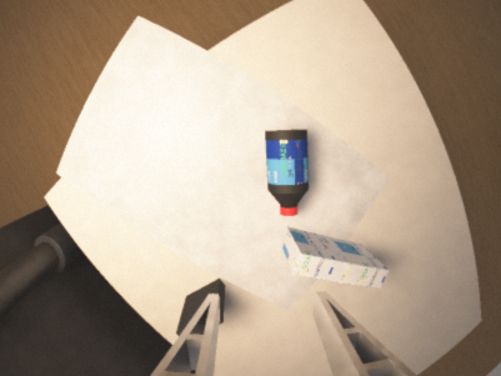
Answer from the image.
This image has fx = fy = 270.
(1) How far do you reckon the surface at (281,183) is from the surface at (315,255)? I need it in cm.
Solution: 11.6
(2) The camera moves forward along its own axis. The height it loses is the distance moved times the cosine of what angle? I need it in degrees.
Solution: 12
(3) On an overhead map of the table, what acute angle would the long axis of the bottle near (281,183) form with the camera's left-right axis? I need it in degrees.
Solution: 87
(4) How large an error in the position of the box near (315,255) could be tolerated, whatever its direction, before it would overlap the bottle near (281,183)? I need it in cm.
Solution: 3.5
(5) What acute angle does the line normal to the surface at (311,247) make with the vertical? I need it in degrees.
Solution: 90
